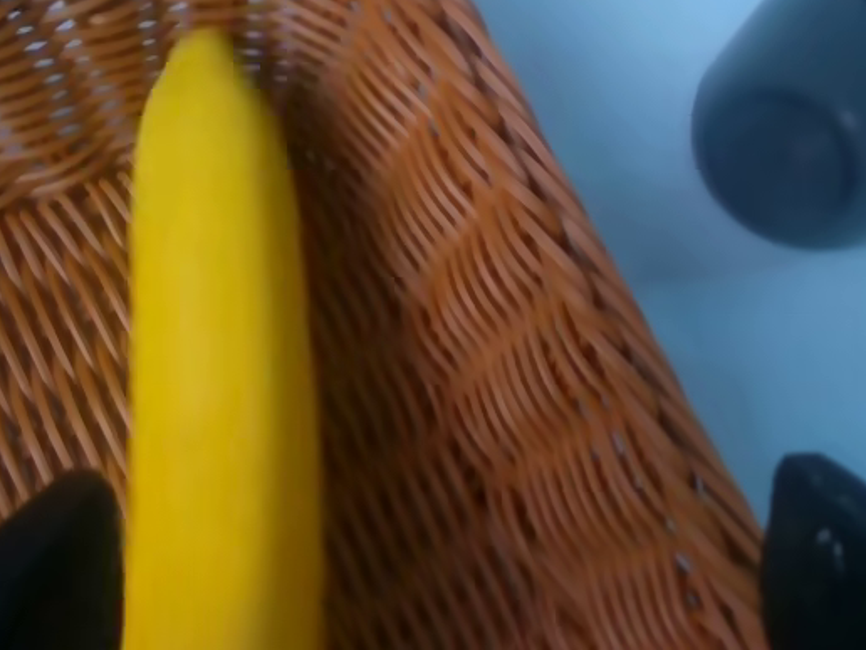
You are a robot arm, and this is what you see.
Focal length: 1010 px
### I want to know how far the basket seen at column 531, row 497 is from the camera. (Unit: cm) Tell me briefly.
Roughly 21.9cm from the viewpoint.

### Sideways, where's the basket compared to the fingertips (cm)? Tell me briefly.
2.4cm to the right or so.

